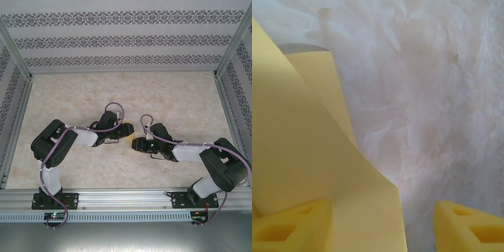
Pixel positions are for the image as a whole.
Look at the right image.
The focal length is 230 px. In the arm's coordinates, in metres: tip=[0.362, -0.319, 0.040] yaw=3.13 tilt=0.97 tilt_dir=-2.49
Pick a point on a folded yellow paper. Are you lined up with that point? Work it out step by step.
Folded yellow paper: at (286, 131)
Where the gripper would land if lowered vertically: (368, 207)
Offset right in the picture ≈ -0.034 m
Offset up in the picture ≈ 0.032 m
Picture right, in the arm's axes = (cos(yaw), sin(yaw)) = (cos(3.13), sin(3.13)) = (-1.000, 0.012)
Picture up, in the arm's axes = (-sin(yaw), cos(yaw)) = (-0.012, -1.000)
Move = offset right × picture right + offset up × picture up = -0.034 × (-1.000, 0.012) + 0.032 × (-0.012, -1.000) = (0.034, -0.032) m
Target = tip + move = (0.362, -0.319) + (0.034, -0.032) = (0.396, -0.351) m
Length of the move = √(0.034² + (-0.032)²) = 0.047 m
Lined up (within 0.02 m)? 0.047 ≥ 0.02, so no
